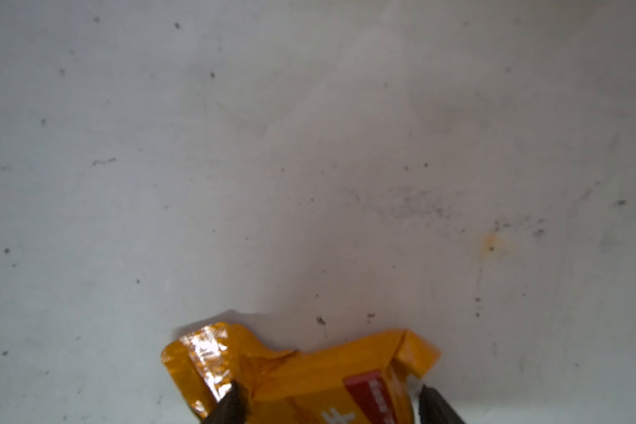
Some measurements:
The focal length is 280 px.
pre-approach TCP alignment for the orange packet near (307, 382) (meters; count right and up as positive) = -0.006, 0.022
